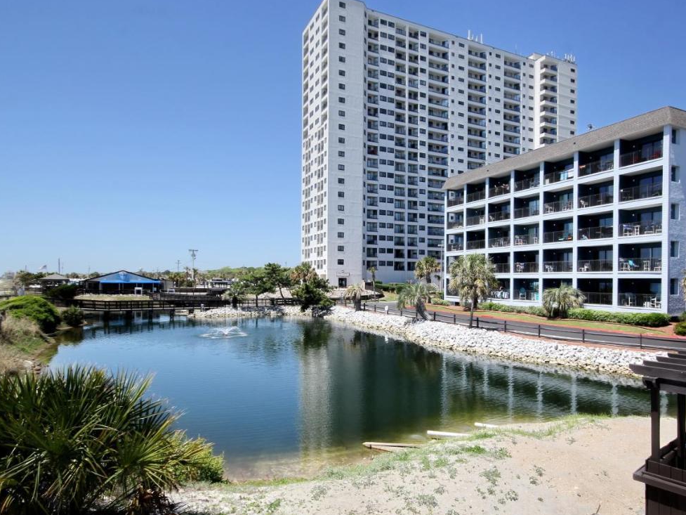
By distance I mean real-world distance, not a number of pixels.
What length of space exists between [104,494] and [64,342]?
1580 inches

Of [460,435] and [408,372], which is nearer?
[460,435]

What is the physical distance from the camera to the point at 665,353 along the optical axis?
2574 centimetres

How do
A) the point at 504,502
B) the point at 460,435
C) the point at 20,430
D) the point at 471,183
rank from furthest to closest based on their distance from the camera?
the point at 471,183
the point at 460,435
the point at 504,502
the point at 20,430

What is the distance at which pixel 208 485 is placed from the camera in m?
11.6

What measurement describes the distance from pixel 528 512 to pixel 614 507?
213 centimetres

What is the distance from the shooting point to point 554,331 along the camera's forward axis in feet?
109

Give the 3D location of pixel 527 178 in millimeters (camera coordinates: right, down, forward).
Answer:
(20693, -8817, 49788)

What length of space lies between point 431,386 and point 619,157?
28.0 m

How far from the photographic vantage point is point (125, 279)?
78268mm

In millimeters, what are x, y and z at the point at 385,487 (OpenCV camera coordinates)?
(1052, 5564, 10778)

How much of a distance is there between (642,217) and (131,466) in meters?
41.7

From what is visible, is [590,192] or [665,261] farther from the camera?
[590,192]

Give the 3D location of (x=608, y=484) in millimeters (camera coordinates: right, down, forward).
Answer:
(6667, 5699, 10763)

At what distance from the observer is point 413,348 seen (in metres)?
38.8

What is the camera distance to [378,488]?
10744 mm

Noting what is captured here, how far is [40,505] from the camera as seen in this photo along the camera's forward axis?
22.4 feet

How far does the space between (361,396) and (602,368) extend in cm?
1549

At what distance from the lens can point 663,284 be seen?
33.2m

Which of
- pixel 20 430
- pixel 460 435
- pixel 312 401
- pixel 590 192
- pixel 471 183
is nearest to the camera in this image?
pixel 20 430

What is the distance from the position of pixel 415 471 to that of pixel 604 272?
3407 centimetres

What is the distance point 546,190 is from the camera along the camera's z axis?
4571 centimetres

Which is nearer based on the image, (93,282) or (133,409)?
(133,409)
